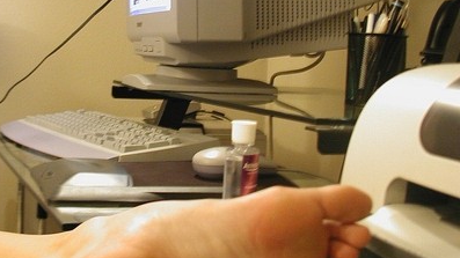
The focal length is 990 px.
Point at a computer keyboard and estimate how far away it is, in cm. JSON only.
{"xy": [102, 138], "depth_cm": 149.5}
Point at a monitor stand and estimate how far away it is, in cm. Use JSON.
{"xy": [199, 82], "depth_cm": 163.8}
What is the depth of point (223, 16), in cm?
154.8
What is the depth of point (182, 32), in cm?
154.9
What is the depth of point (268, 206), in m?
0.986
